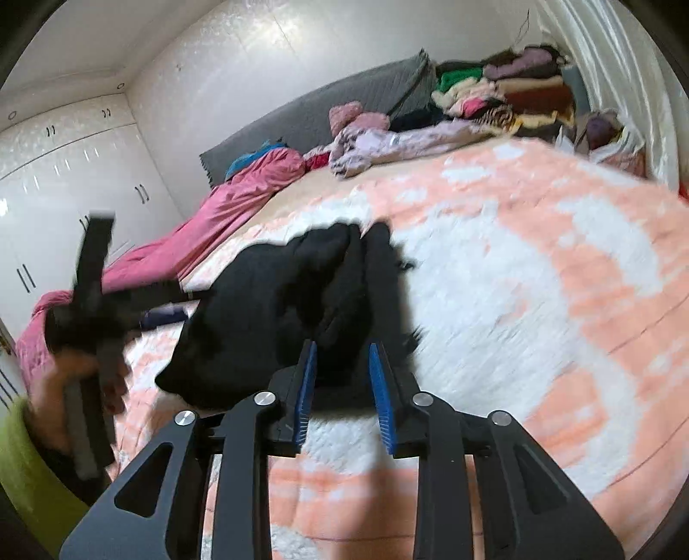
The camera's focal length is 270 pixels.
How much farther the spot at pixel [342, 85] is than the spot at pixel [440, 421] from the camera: 159.4cm.
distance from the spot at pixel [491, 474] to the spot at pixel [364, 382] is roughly 11.1cm
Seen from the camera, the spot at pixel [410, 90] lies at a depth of 155.5cm.
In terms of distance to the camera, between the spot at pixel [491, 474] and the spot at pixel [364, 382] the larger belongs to the spot at pixel [364, 382].
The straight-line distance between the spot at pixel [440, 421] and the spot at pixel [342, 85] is 226.0cm.
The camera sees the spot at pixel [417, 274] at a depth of 25.0cm.
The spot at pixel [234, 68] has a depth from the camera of 169.2cm.
